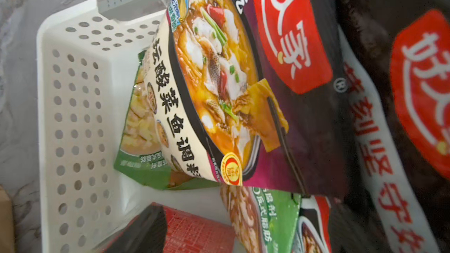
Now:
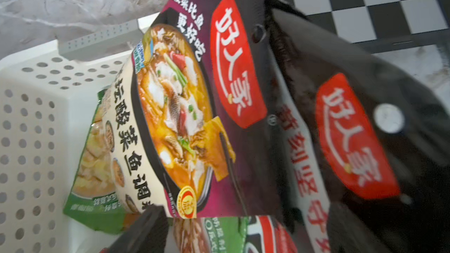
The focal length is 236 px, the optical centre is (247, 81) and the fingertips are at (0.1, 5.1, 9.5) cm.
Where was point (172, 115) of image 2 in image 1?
[212, 77]
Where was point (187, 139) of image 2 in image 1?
[229, 104]
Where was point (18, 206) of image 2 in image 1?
[74, 160]
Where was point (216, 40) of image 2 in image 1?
out of view
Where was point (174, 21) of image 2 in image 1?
out of view
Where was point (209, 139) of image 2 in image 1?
[255, 105]
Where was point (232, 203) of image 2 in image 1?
[285, 177]
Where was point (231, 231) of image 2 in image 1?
[282, 198]
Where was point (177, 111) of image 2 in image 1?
[217, 73]
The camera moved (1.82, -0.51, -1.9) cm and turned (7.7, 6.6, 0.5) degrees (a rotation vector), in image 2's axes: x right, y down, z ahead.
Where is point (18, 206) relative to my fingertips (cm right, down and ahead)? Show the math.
Same point in image 1: (74, 160)
Lens distortion: small
Corrected for the turn = (74, 160) rotated by (-7.7, -6.6, -0.5) degrees = (16, 210)
Disparity in y = 210 - 206 = 4 px, too small to triangulate
Depth by eye ~ 20.9 cm
Right of the camera ~ -20.4 cm
Down from the camera ~ 10.4 cm
Offset = (right, down, depth) - fingertips = (-20.4, 10.4, 20.9) - (0.1, 5.1, 9.5) = (-20.5, 5.3, 11.4) cm
Would closing now pinch that exact spot? no
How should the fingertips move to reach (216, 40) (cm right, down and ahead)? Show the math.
Same point in image 1: out of view, so can't triangulate
Depth by eye ~ 14.0 cm
Right of the camera = (x - centre x) * depth / focal length = (216 - 247) * 14.0 / 236 = -1.8 cm
Down from the camera = (y - centre y) * depth / focal length = (40 - 81) * 14.0 / 236 = -2.4 cm
Offset = (right, down, depth) - fingertips = (-1.8, -2.4, 14.0) - (0.1, 5.1, 9.5) = (-1.9, -7.5, 4.5) cm
Would closing now pinch that exact spot? no
